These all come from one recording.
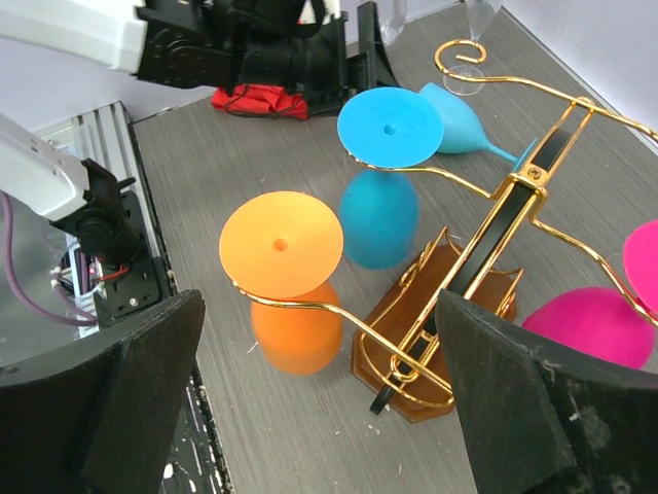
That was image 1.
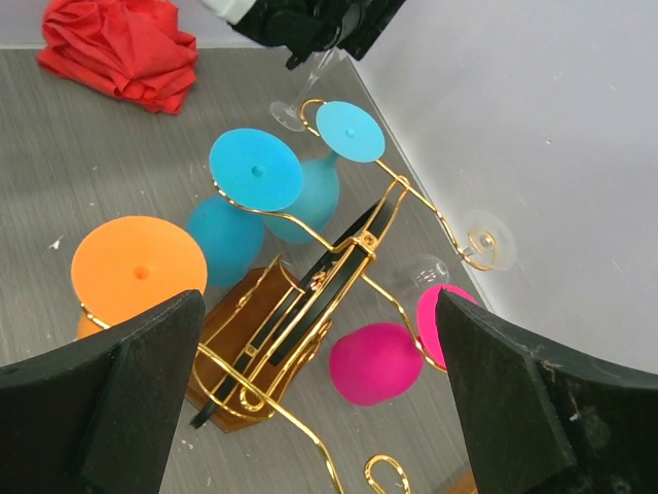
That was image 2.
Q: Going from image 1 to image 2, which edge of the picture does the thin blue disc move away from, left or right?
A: Right
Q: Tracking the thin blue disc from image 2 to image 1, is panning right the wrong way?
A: No
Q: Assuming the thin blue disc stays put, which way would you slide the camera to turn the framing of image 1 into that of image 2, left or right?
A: Right
